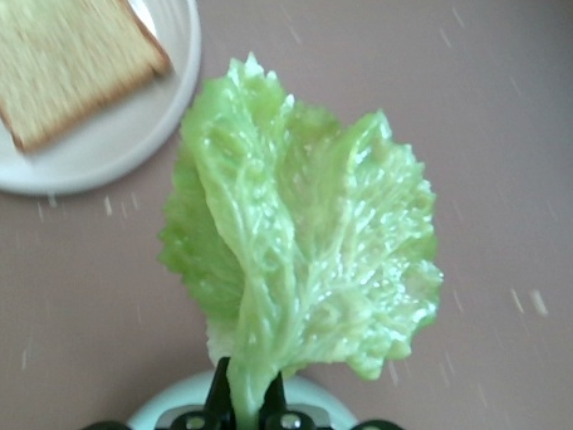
Looking at this photo, what's the depth of pixel (6, 294)?
Answer: Around 13.1 in.
Give a pixel on a plate, and its distance along the optical axis in inches.
Answer: (121, 147), 12.8 in
lettuce visible?
Answer: Yes.
